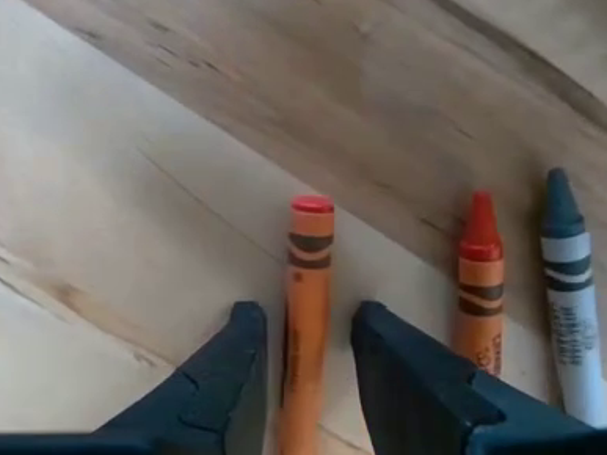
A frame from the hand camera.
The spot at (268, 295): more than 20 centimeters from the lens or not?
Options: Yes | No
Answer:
No
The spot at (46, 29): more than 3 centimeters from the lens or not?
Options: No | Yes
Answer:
Yes
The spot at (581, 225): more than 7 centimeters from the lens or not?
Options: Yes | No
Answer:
Yes
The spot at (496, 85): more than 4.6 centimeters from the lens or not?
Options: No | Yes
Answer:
Yes
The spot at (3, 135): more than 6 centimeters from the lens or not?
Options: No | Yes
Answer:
Yes
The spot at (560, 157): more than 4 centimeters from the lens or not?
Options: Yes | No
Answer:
Yes
